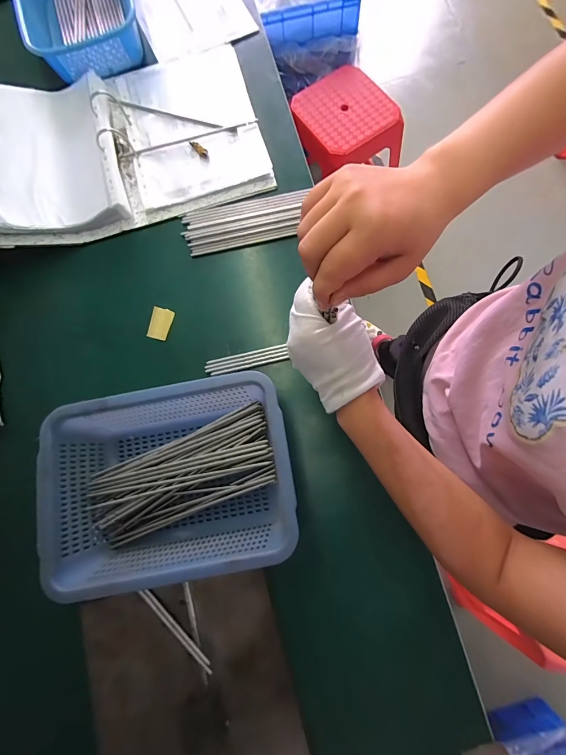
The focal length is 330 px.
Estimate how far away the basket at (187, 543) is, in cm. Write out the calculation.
Edges: (37, 511), (290, 461)
Actual size ~ 35.1 cm
Size in the image = sqrt((290 - 37)**2 + (511 - 461)**2) = 258 px
Depth = focal length * actual size / size in the image = 330 * 35.1 / 258 = 44.9 cm
